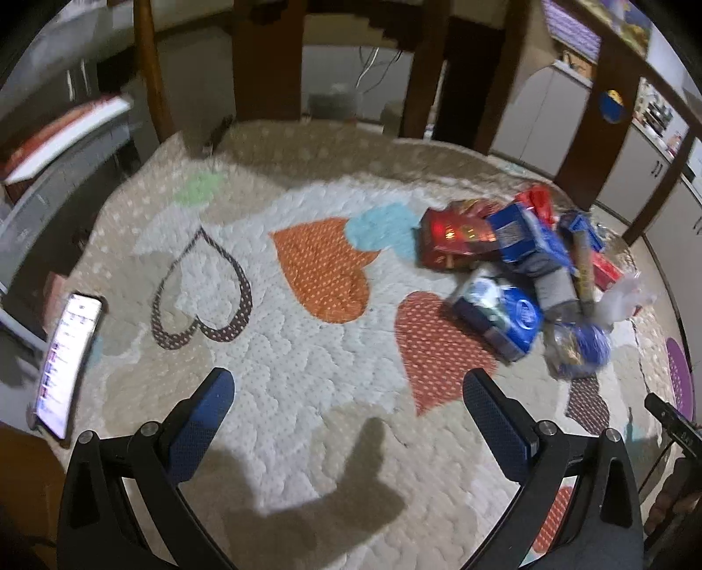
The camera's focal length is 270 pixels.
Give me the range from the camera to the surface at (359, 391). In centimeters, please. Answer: around 19.1 centimeters
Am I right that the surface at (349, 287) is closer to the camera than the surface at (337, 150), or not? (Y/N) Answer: Y
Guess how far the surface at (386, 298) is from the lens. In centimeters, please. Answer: around 23.3 centimeters
